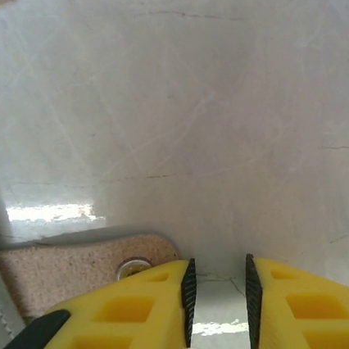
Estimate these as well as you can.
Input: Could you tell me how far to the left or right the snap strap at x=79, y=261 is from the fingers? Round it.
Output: left by 4 centimetres
